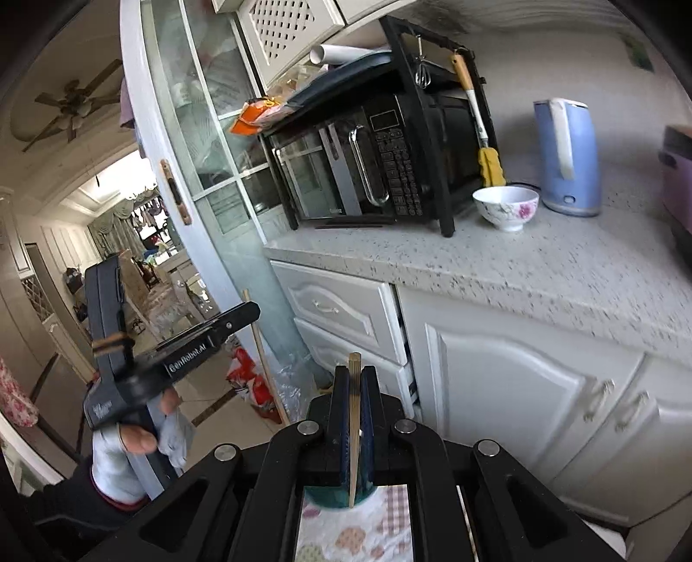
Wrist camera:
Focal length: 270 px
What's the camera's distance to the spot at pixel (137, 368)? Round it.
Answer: 12 cm
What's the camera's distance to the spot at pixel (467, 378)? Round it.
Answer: 47 cm
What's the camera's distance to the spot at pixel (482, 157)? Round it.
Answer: 45 cm
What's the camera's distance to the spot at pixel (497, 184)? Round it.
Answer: 47 cm
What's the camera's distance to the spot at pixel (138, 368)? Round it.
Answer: 13 cm
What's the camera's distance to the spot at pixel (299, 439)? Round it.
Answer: 7 cm
